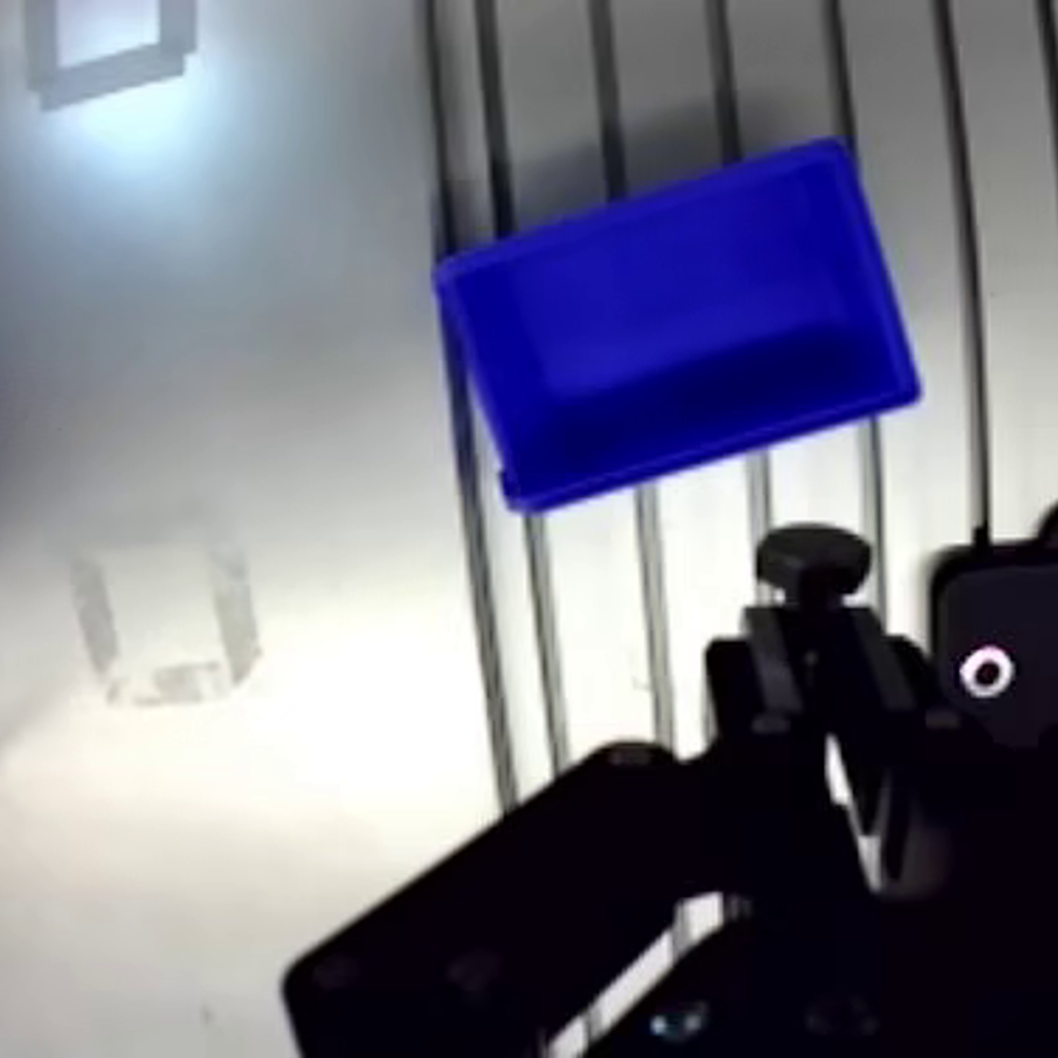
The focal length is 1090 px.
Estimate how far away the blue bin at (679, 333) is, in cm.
43.5
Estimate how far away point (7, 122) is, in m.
0.44
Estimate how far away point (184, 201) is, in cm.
44.8
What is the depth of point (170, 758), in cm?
50.8
